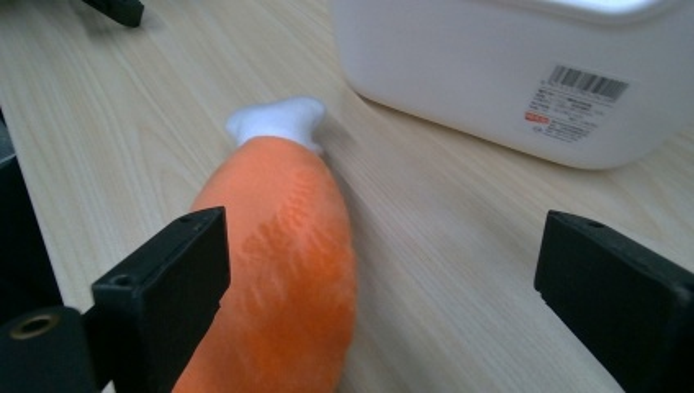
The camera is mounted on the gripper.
Where along the depth axis is the white bin at <493, 74>, counting from the camera, in cm? (Use 'N/A' if it's out of view.)
14.6 cm
In terms of distance to the camera, which is greater: the point at <599, 156> or the point at <59, 182>?
The point at <59, 182>
Which is at less depth: the point at <120, 64> or the point at <621, 302>?
The point at <621, 302>
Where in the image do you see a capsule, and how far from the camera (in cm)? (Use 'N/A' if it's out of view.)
N/A
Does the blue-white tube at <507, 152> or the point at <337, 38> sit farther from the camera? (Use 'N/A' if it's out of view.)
N/A
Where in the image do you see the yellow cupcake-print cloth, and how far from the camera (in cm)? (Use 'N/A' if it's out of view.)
N/A
